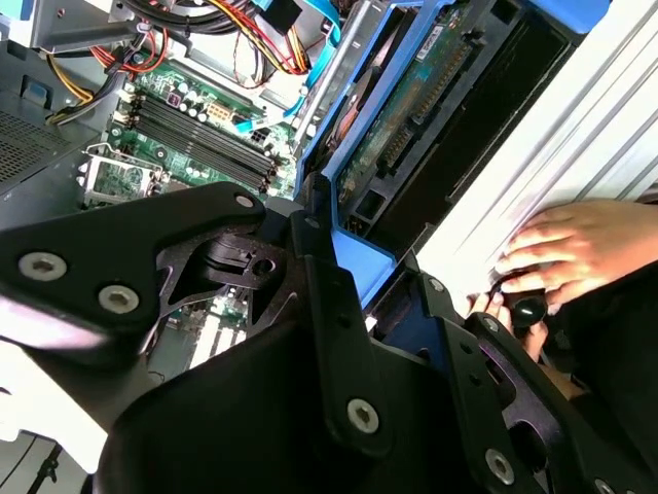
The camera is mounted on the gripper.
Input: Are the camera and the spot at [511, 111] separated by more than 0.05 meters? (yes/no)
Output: yes
